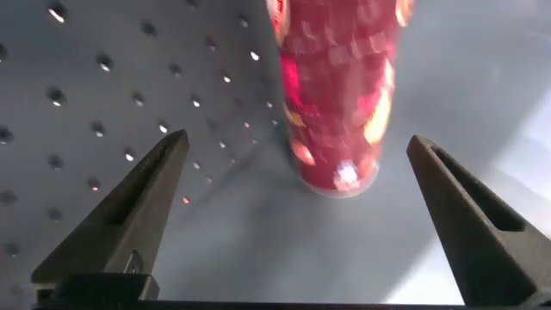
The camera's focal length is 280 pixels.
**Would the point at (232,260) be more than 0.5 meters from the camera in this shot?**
no

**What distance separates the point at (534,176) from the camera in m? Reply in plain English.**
0.207 meters, roughly.

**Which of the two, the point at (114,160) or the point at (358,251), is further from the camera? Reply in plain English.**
The more distant is the point at (358,251).

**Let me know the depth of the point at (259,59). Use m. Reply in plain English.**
The camera is 0.191 meters from the point at (259,59).

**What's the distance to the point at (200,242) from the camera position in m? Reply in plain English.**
About 0.217 meters.

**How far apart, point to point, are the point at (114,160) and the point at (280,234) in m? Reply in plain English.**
Best guess: 0.122 meters.

